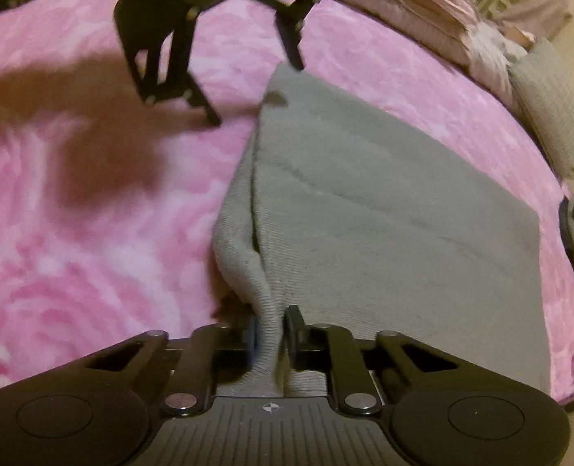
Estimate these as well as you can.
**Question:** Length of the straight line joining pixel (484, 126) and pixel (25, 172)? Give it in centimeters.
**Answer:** 71.7 cm

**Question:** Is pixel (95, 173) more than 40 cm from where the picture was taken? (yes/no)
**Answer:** No

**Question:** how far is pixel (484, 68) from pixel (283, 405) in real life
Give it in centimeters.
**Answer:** 92.5 cm

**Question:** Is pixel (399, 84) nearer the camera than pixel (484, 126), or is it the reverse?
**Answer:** Pixel (399, 84)

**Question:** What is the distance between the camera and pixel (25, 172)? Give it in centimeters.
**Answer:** 16.6 cm

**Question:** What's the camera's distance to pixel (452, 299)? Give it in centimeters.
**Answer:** 23.0 cm

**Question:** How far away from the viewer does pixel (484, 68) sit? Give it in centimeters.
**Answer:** 62.2 cm

